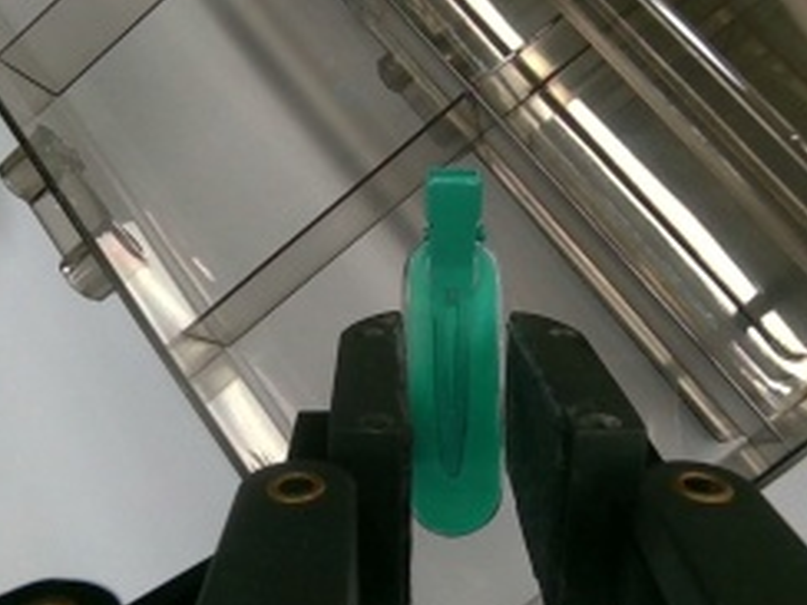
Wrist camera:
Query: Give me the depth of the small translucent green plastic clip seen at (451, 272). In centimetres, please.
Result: 9.5cm, roughly.
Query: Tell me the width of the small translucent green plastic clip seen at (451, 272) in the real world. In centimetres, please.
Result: Around 1.2cm across.
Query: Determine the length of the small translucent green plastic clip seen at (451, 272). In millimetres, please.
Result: That's around 49mm.
